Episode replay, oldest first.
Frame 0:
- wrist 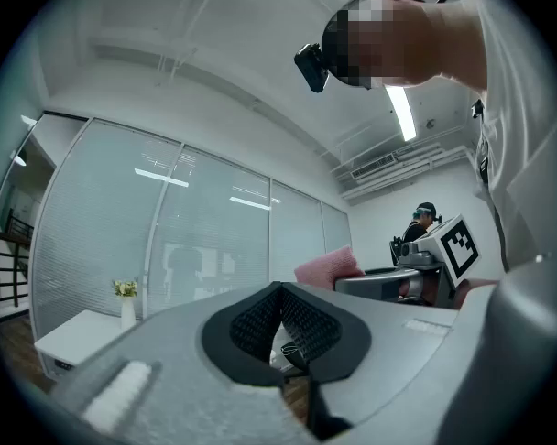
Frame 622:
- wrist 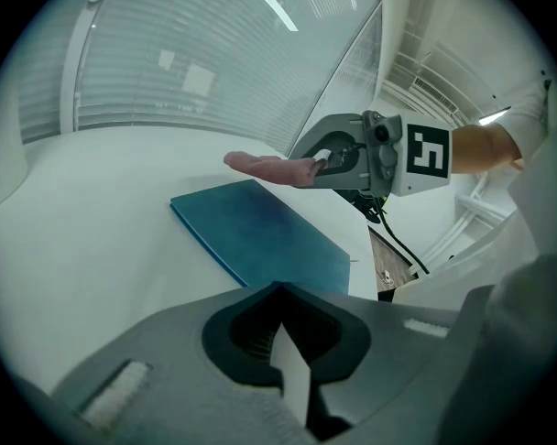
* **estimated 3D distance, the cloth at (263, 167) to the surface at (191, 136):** 1.0 feet
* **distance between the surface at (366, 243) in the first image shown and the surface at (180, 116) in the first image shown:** 12.1 feet
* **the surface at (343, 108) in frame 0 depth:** 5.3 feet
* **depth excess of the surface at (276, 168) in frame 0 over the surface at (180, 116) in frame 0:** 2.5 feet
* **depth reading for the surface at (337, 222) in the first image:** 8.5 feet
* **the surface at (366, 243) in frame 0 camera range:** 8.6 feet
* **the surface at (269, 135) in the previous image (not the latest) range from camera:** 6.3 feet
